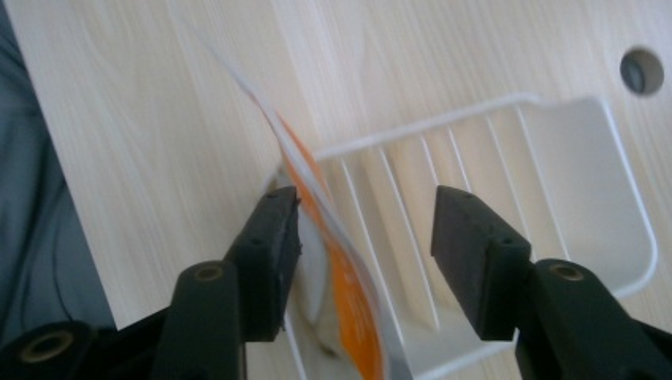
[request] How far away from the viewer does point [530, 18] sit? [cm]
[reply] Close to 31.4 cm.
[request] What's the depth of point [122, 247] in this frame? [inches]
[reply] Close to 10.2 in.
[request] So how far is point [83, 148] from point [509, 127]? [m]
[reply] Best guess: 0.349 m.
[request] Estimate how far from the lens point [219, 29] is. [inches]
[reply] 11.2 in from the camera.
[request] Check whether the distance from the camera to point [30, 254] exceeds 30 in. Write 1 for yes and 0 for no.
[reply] 0
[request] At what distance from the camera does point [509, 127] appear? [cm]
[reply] I'd say 30.0 cm.
